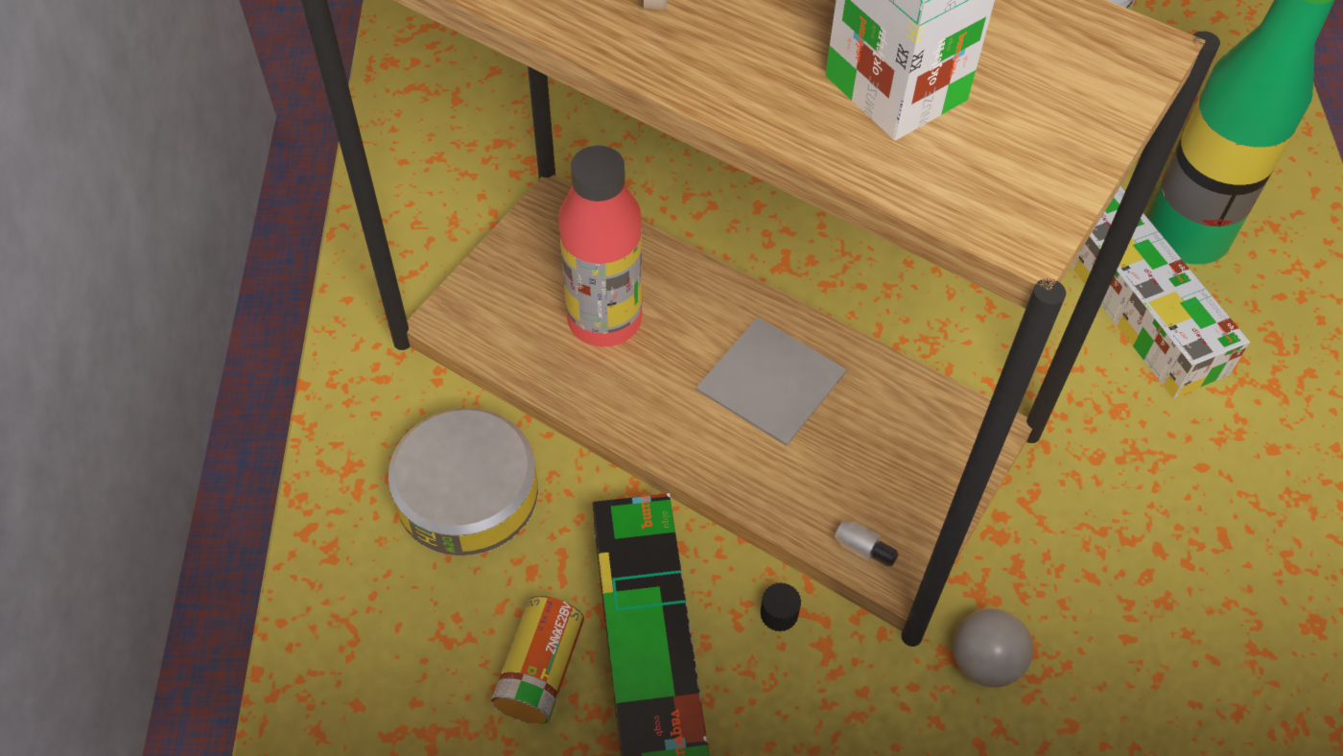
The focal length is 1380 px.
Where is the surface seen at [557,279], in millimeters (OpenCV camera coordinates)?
(-74, -64, 903)

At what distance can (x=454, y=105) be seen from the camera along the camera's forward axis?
3.311 feet

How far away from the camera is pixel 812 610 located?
31.24 inches

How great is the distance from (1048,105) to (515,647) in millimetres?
396

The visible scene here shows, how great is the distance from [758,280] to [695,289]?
4.2 cm

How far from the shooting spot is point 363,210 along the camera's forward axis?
2.542 feet

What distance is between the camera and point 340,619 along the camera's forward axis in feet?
2.58

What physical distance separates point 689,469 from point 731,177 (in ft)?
0.81

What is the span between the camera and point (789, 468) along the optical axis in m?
0.83

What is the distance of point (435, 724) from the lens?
2.472ft

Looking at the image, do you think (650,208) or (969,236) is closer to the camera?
(969,236)

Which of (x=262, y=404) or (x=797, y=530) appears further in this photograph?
(x=262, y=404)

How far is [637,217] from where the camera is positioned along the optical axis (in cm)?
79.9

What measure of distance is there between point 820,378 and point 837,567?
0.13 m

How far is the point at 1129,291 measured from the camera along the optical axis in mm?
880

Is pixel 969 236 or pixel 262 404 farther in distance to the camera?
pixel 262 404

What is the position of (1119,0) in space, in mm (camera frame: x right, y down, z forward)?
(276, -233, 855)
